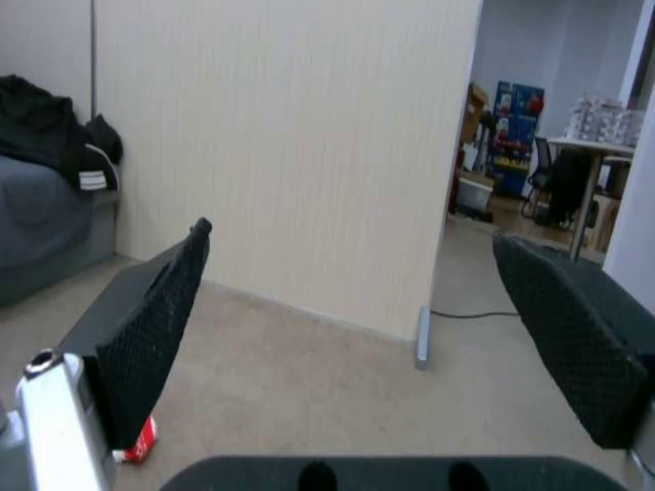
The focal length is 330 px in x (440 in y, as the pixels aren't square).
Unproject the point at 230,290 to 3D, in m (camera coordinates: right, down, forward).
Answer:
(-0.365, 0.128, 1.244)

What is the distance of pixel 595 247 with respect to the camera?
3297 millimetres

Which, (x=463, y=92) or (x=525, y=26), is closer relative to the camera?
(x=463, y=92)

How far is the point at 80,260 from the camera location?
114.6cm

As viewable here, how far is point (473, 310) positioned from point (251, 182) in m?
1.04

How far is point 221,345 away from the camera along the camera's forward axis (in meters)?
0.95

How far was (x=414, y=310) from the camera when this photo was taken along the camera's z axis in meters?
1.14

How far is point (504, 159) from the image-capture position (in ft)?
20.98

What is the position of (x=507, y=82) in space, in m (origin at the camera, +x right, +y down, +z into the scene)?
(3.385, -2.291, 6.260)

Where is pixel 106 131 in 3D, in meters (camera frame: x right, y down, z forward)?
(-0.808, -0.306, 1.201)

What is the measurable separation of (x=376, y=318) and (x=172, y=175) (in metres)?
0.83

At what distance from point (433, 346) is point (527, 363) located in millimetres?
343

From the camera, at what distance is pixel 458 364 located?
42.37 inches

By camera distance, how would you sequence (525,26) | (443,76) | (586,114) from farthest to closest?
(525,26)
(586,114)
(443,76)

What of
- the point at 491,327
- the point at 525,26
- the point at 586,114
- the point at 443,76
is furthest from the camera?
the point at 525,26

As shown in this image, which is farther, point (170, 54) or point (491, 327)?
point (491, 327)

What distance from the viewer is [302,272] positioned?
1187mm

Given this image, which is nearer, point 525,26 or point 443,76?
point 443,76

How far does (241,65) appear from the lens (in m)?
1.11

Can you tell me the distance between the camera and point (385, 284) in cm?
113.9

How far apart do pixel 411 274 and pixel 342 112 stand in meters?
0.46

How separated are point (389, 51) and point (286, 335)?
2.406ft

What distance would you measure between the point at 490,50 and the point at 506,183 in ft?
6.28
